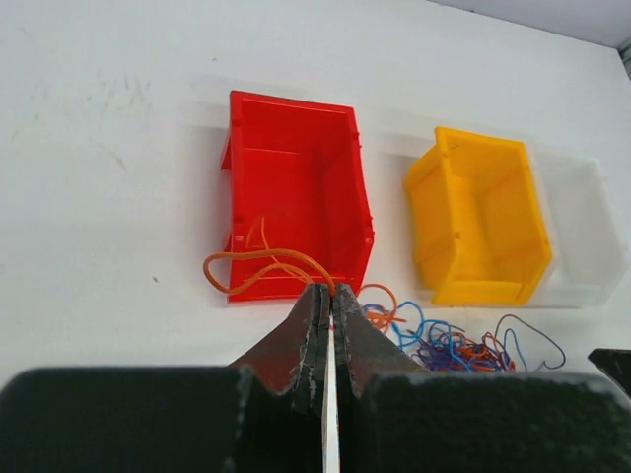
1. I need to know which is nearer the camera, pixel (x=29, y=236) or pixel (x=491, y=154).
Pixel (x=29, y=236).
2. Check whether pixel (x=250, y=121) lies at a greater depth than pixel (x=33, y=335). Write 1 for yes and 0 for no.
1
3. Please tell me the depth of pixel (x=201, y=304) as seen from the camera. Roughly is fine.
0.38 metres.
